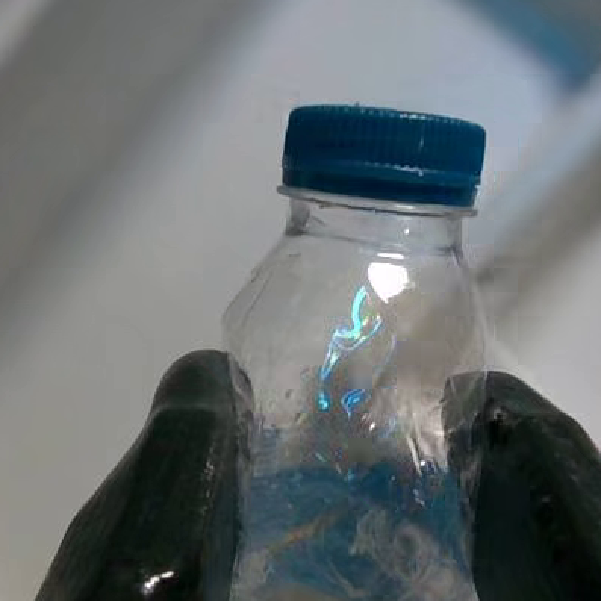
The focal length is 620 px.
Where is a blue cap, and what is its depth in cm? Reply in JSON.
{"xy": [380, 153], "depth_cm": 7.6}
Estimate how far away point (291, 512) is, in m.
0.084
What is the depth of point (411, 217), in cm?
8.2
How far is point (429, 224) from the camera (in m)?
0.084
